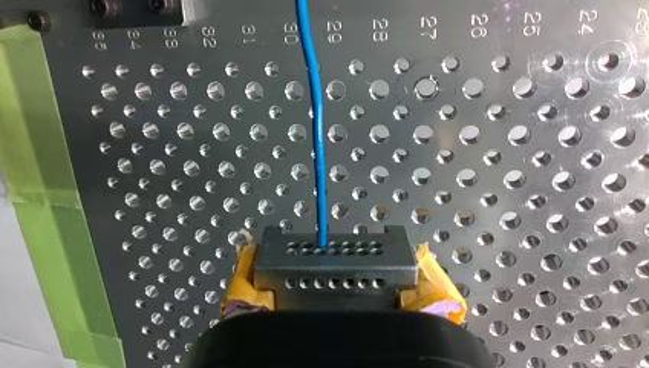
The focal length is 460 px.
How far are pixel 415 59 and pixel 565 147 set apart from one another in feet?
0.244

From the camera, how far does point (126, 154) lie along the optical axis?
0.825 feet

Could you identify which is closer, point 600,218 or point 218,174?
point 600,218

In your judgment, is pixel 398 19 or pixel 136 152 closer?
pixel 398 19

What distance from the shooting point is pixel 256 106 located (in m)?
0.223

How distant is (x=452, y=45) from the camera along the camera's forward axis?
19.3 cm

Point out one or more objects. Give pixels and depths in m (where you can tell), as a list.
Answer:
- thin blue cable [317, 154]
- perforated metal worktop [496, 192]: 0.211 m

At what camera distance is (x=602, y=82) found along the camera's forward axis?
0.185m

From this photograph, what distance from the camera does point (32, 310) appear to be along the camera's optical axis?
31.8cm

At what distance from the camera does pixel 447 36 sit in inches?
7.55

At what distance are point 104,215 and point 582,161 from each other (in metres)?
0.251

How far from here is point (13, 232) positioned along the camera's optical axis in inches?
11.60

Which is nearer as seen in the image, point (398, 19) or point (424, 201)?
point (398, 19)

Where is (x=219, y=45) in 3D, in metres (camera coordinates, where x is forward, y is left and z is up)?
(0.216, 0.050, 0.071)

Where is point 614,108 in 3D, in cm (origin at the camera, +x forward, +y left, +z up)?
(18.7, -11.6, 3.6)

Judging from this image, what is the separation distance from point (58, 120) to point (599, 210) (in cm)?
27.5

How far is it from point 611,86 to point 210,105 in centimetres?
17.7

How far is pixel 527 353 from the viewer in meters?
0.239
